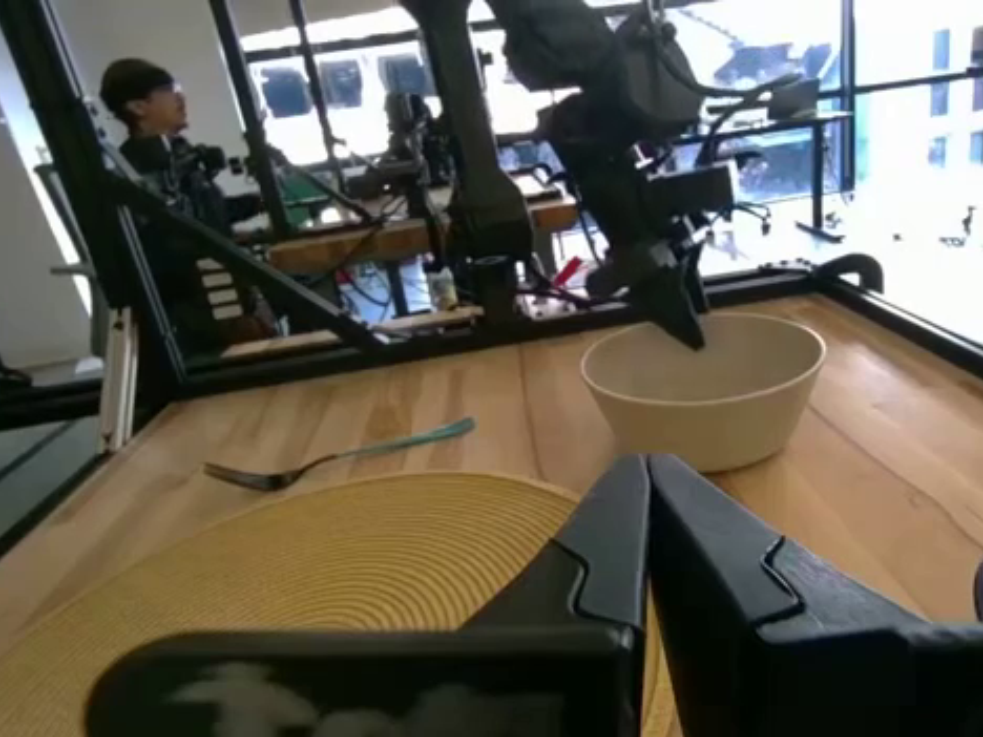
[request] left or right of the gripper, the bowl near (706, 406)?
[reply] Relative to the end effector, the bowl near (706, 406) falls on the right.
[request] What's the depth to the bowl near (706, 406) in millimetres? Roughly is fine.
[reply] Relative to the camera, the bowl near (706, 406) sits at a depth of 409 millimetres.
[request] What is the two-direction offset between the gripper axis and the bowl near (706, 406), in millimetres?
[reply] In the gripper's frame, pointing the fingers straight at the bowl near (706, 406) calls for a shift of 56 millimetres to the right and 107 millimetres down.
